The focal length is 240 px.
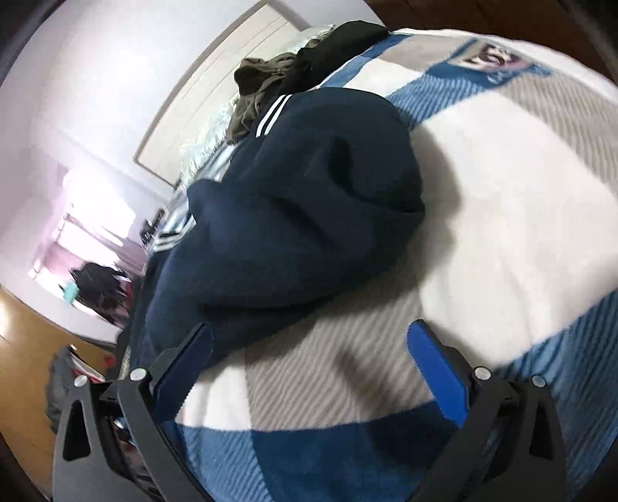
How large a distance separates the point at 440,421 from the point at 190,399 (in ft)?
0.862

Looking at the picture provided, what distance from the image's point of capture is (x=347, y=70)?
15.18 inches

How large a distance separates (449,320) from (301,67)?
2.084 feet

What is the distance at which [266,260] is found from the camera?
12.2cm

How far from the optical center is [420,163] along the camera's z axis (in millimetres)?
137

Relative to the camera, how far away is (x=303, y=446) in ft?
0.374

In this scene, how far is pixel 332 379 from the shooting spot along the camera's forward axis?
12.7cm

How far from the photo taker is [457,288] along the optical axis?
0.097m

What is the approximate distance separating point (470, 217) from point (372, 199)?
0.054 meters

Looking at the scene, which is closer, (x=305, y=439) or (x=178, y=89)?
(x=305, y=439)

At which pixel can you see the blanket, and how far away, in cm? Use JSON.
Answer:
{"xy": [502, 211], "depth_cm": 8.5}

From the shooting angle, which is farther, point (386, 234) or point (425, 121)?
point (425, 121)

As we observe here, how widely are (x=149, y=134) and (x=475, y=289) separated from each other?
2.261 meters

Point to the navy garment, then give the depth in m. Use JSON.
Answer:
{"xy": [309, 231], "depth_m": 0.116}

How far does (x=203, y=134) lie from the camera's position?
1.425 meters

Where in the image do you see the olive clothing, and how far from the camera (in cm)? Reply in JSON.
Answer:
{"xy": [267, 77], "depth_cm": 57.0}

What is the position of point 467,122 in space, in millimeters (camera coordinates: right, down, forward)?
(107, -92, 114)

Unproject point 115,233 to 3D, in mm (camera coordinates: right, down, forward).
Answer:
(-3730, -469, 3409)

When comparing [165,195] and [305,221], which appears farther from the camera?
[165,195]

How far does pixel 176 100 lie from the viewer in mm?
1311
